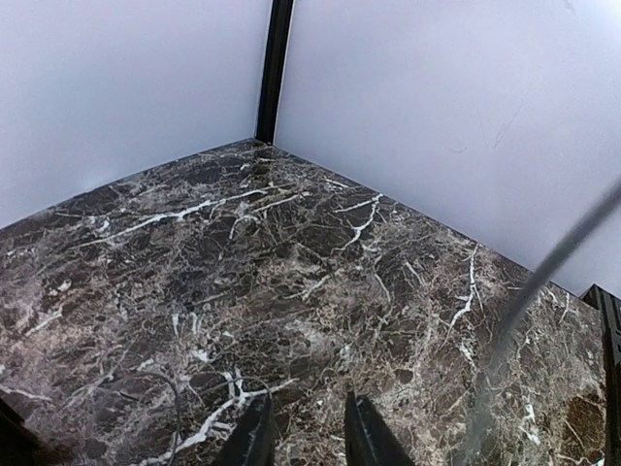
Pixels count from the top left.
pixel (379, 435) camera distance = 6.8 centimeters
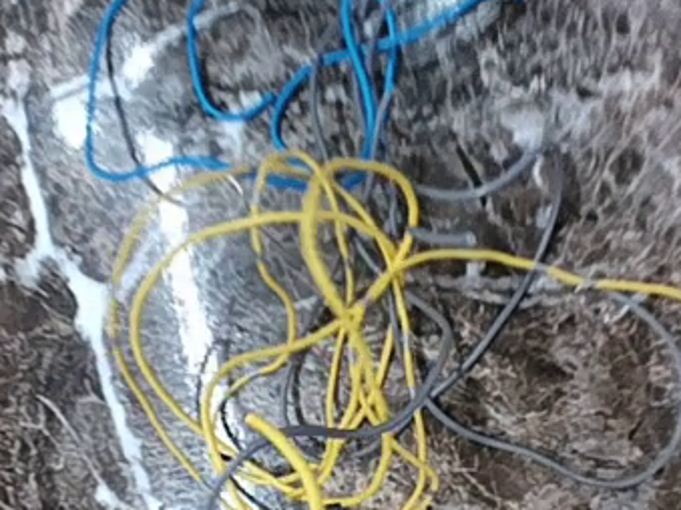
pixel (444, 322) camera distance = 17.1 centimeters
